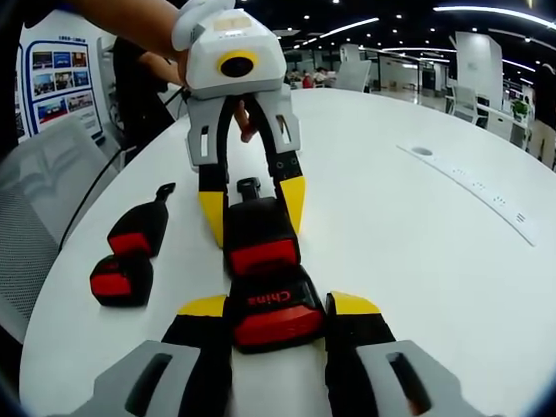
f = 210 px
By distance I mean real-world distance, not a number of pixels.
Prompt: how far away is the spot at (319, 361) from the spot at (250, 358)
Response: 0.038 metres

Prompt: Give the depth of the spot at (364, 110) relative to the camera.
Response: 0.608 metres

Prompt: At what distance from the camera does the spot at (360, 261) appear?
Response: 0.148 metres

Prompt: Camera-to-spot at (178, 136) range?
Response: 0.588 metres

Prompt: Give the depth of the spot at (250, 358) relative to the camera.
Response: 0.097 metres

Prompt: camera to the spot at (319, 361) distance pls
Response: 0.092 metres

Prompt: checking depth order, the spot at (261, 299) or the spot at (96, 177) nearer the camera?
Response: the spot at (261, 299)

